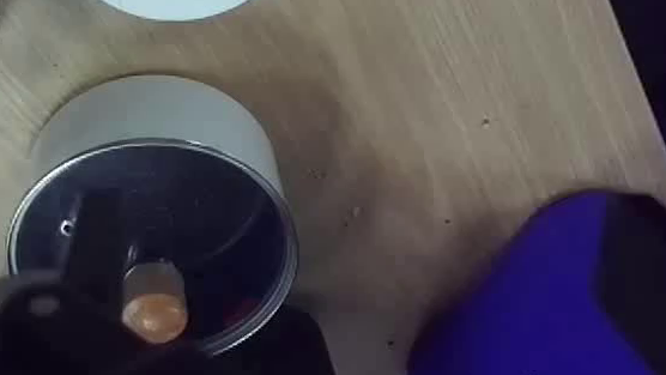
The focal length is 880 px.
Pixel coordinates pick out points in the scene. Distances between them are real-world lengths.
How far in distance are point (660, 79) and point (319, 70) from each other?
1.153 meters

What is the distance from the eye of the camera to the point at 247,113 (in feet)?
1.769

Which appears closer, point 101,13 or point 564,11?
point 101,13

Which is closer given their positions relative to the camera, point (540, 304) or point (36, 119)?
point (36, 119)

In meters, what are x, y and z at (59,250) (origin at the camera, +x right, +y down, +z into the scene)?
(-0.156, 0.037, 0.488)

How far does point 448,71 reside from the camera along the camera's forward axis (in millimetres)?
567

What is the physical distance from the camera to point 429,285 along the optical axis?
0.673 metres

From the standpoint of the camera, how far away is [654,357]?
0.153 meters

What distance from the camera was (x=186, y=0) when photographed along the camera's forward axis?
45.3 centimetres

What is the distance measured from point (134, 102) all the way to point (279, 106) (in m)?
0.107

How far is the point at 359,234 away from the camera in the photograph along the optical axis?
634 millimetres

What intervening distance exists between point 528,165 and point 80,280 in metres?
0.528

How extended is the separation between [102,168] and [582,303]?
1.014 feet

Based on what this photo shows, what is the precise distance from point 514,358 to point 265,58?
0.812 ft

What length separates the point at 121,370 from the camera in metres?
0.095

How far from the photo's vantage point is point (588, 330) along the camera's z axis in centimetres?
56.7

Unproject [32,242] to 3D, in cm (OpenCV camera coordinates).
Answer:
(-17.0, 3.2, 48.3)

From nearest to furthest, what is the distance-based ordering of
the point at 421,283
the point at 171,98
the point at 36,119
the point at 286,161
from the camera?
the point at 171,98, the point at 36,119, the point at 286,161, the point at 421,283

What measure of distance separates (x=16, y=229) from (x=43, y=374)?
0.402 meters

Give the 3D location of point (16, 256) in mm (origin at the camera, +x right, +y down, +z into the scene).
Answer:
(-181, 40, 487)

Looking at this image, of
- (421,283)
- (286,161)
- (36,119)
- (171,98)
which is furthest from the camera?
(421,283)

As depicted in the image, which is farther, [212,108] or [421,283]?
[421,283]

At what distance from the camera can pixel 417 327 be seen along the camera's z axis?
69.6 cm
